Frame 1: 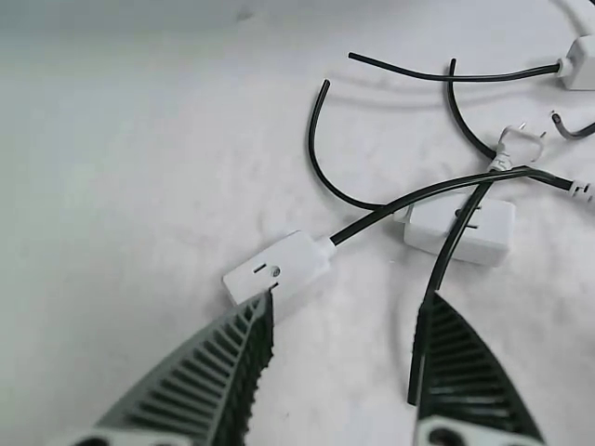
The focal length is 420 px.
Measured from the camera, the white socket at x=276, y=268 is seven inches away.
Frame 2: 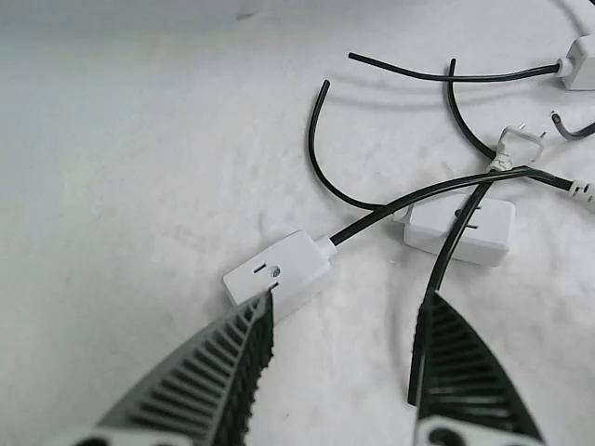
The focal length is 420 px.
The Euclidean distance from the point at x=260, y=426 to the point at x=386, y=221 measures four inches.
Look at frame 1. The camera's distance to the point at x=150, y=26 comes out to eleven inches.
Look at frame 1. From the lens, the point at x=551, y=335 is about seven inches away.
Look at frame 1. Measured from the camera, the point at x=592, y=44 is nine inches away.
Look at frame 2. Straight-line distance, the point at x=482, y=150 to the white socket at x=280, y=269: five inches.
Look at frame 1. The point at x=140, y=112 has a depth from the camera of ten inches.
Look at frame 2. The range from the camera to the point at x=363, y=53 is ten inches.
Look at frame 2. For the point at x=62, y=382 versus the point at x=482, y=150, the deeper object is the point at x=482, y=150.
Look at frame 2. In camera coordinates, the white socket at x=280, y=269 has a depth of seven inches.
